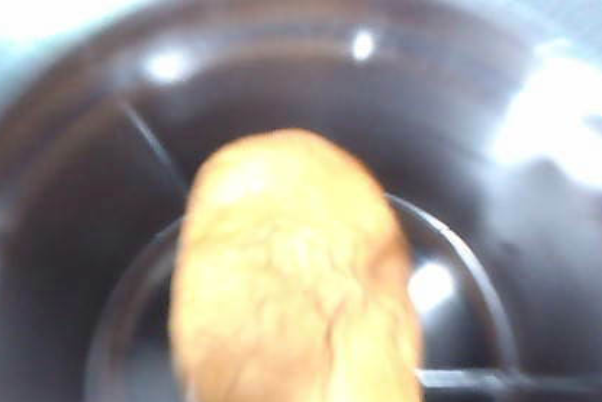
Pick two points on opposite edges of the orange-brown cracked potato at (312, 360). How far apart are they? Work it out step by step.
Physical span ≈ 5.0 cm
Endpoints: (180, 380), (420, 345)
Span in pixels = sqrt((420 - 180)^2 + (380 - 345)^2) = 243 px
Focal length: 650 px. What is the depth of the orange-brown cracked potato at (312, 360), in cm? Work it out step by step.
Depth = focal length * physical span / span in pixels = 650 * 5.0 / 243 = 13.4 cm
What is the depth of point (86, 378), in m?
0.206
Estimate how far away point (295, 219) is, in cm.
13.5
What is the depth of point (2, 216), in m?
0.153
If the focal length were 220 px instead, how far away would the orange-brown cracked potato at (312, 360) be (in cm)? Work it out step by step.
Depth = focal length * physical span / span in pixels = 220 * 5.0 / 243 = 4.5 cm
